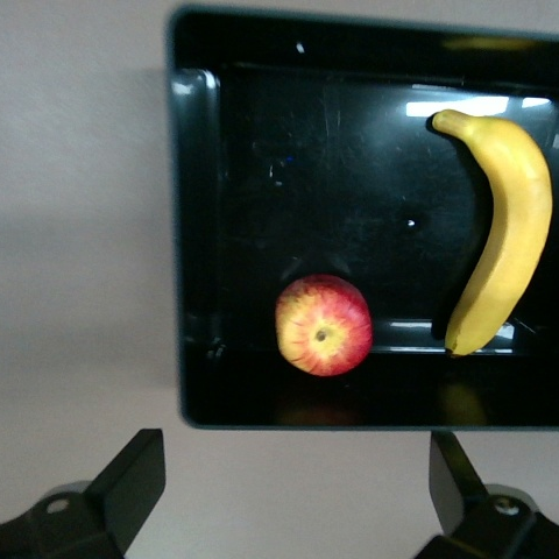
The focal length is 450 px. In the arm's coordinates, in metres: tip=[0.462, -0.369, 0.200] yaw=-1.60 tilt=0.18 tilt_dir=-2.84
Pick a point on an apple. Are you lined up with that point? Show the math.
Apple: at (323, 317)
Spot straight below the gripper: (296, 320)
Offset right in the image: about 0.018 m
Offset up in the image: about 0.002 m
Image right, in the arm's axes = (cos(yaw), sin(yaw)) = (cos(-1.60), sin(-1.60)) = (-0.029, -1.000)
Image up, in the arm's axes = (-sin(yaw), cos(yaw)) = (1.000, -0.029)
Move = offset right * image right + offset up * image up = 0.018 * (-0.029, -1.000) + 0.002 * (1.000, -0.029) = (0.001, -0.018) m
New position = tip + move = (0.462, -0.369) + (0.001, -0.018) = (0.463, -0.387) m
Length of the move = sqrt(0.001^2 + (-0.018)^2) = 0.018 m
Lined up (within 0.02 m)? 0.018 < 0.02, so yes
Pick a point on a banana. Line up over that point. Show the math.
Banana: at (511, 160)
Spot straight below the gripper: (296, 320)
Offset right in the image: about 0.152 m
Offset up in the image: about 0.103 m
Image right, in the arm's axes = (cos(yaw), sin(yaw)) = (cos(-1.60), sin(-1.60)) = (-0.029, -1.000)
Image up, in the arm's axes = (-sin(yaw), cos(yaw)) = (1.000, -0.029)
Move = offset right * image right + offset up * image up = 0.152 * (-0.029, -1.000) + 0.103 * (1.000, -0.029) = (0.099, -0.155) m
New position = tip + move = (0.462, -0.369) + (0.099, -0.155) = (0.561, -0.524) m
Length of the move = sqrt(0.099^2 + (-0.155)^2) = 0.184 m
Lined up before moving (within 0.02 m)? 0.184 >= 0.02, so no
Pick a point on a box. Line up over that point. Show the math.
Box: at (312, 165)
Spot straight below the gripper: (296, 320)
Offset right in the image: about 0.015 m
Offset up in the image: about 0.101 m
Image right, in the arm's axes = (cos(yaw), sin(yaw)) = (cos(-1.60), sin(-1.60)) = (-0.029, -1.000)
Image up, in the arm's axes = (-sin(yaw), cos(yaw)) = (1.000, -0.029)
Move = offset right * image right + offset up * image up = 0.015 * (-0.029, -1.000) + 0.101 * (1.000, -0.029) = (0.101, -0.018) m
New position = tip + move = (0.462, -0.369) + (0.101, -0.018) = (0.563, -0.387) m
Length of the move = sqrt(0.101^2 + (-0.018)^2) = 0.103 m
Lined up before moving (within 0.02 m)? 0.103 >= 0.02, so no
